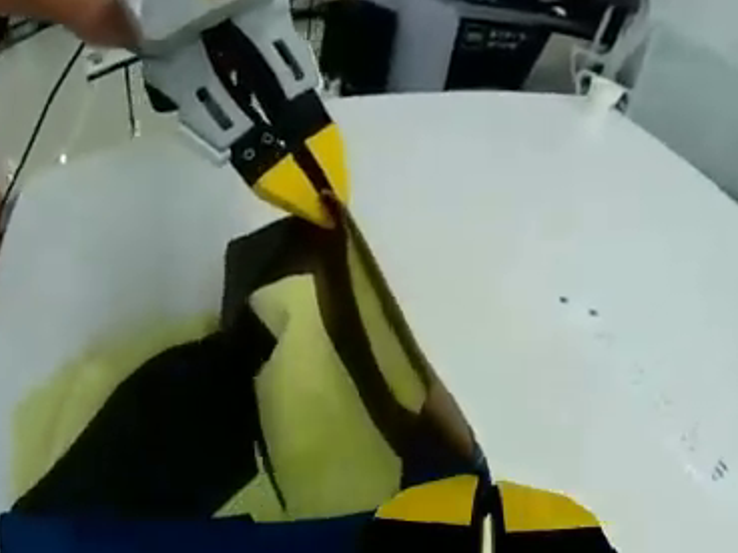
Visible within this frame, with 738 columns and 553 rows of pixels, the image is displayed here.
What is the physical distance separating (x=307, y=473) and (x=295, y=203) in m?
0.159

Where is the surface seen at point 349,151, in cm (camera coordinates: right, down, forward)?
(-2.9, -15.9, 53.1)

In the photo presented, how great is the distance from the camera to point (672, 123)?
81.3 centimetres

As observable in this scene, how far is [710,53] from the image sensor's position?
2.388 feet

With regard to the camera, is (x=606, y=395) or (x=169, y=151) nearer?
(x=606, y=395)

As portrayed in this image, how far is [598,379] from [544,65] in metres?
2.219

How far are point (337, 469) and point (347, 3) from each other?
2781 millimetres

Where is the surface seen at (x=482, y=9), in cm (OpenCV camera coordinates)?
(47.2, -132.3, 173.5)

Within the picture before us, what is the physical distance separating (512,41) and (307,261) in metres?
2.219

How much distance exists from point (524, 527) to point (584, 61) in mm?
2442

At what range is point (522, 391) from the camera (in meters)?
0.307

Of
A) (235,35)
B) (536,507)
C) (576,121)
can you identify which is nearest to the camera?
(536,507)

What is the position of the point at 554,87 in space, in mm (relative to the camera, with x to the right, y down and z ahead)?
(906, -1000, 1888)

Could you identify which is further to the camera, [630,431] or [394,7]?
[394,7]

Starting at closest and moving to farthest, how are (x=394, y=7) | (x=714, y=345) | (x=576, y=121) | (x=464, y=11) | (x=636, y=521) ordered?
(x=636, y=521) → (x=714, y=345) → (x=576, y=121) → (x=464, y=11) → (x=394, y=7)

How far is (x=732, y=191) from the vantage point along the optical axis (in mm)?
832

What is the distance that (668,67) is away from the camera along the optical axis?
766mm

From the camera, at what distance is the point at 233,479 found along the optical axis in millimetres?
248

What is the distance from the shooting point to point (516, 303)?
14.63 inches

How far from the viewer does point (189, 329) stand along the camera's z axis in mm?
327

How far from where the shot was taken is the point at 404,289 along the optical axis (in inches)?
14.77

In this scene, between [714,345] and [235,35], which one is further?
[714,345]

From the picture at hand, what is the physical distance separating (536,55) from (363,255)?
2.342 metres
